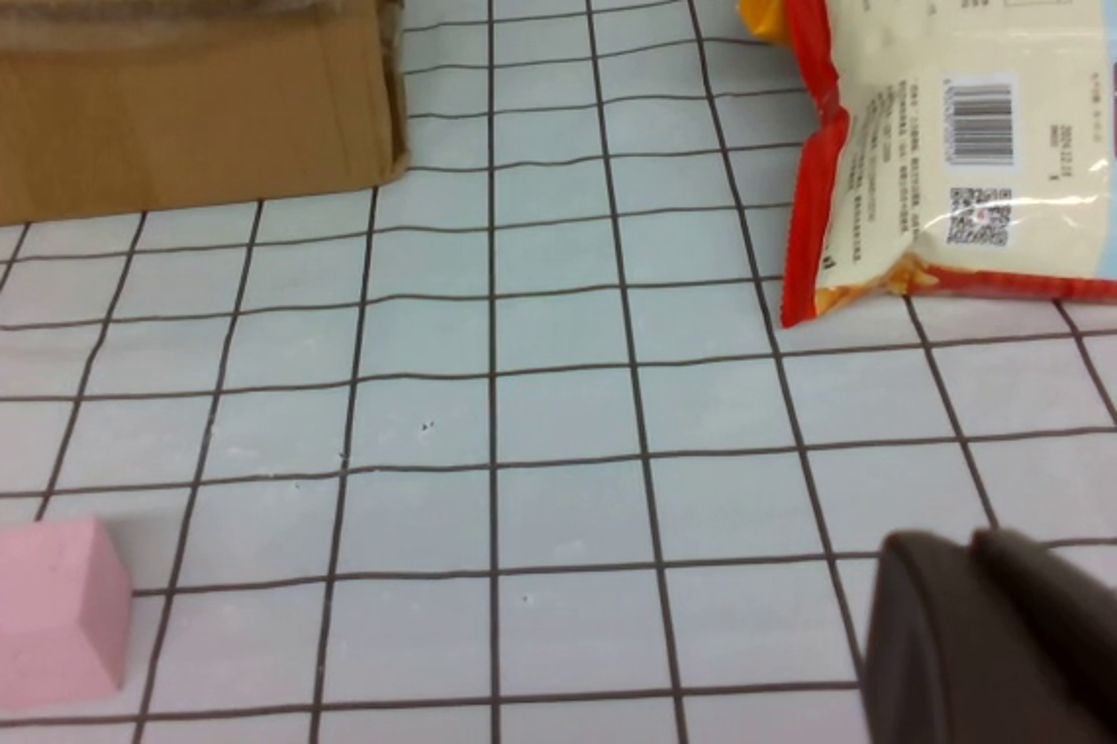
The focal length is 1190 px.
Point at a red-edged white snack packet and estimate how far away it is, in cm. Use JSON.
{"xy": [957, 63], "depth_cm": 40.0}
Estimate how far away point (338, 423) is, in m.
0.403
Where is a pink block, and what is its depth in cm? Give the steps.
Location: (40, 635)
Endpoints: (33, 523), (48, 703)
Size in the image = √((48 - 33)² + (703 - 523)²) = 181 px
Actual size ≈ 5.0 cm
Distance from the camera = focal length × actual size / size in the image = 1190 × 5.0 / 181 = 32.9 cm
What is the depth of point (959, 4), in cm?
40.9
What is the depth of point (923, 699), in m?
0.098
